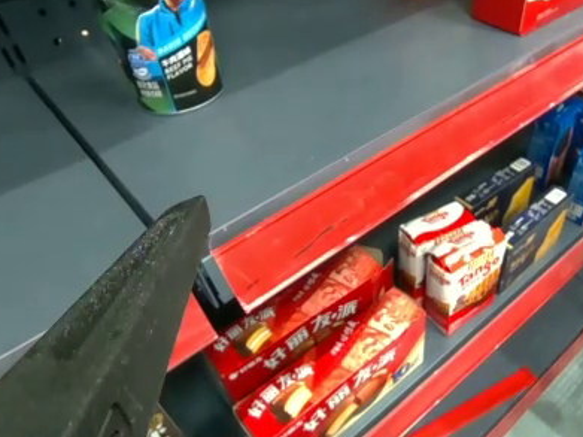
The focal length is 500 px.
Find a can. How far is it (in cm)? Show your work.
Position in the image: (152, 6)
Endpoints: (117, 47), (206, 17)
Apparent span = √((206 − 117)² + (47 − 17)²) = 94 px
Real span ≈ 5.8 cm
Depth = focal length × real span ÷ apparent span = 500 × 5.8 ÷ 94 = 30.9 cm
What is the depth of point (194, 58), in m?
0.326
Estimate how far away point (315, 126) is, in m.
0.325
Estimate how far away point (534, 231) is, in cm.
68.4
